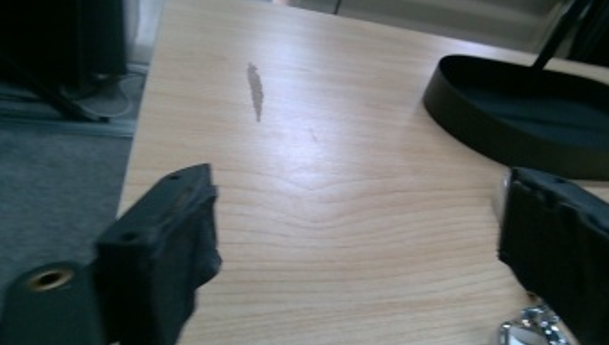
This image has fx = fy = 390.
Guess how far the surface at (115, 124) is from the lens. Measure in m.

About 1.312 m.

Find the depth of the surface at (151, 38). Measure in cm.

About 189.3 cm.

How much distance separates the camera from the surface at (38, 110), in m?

About 1.281 m.

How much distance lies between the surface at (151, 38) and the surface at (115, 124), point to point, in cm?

About 75.9 cm.

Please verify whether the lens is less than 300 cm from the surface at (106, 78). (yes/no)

Yes.

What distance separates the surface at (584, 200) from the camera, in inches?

About 3.1 in.

